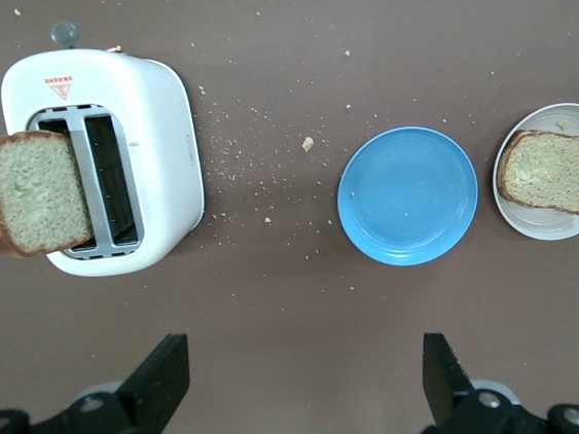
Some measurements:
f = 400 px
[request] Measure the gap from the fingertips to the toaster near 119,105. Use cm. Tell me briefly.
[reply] Around 31 centimeters to the toaster.
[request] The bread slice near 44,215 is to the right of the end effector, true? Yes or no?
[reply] no
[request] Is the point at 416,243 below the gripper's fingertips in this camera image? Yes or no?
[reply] No.
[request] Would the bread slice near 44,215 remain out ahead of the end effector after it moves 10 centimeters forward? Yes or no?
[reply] yes
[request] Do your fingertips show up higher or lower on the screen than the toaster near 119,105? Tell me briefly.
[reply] In the 2D image, the fingertips appear lower than the toaster near 119,105.
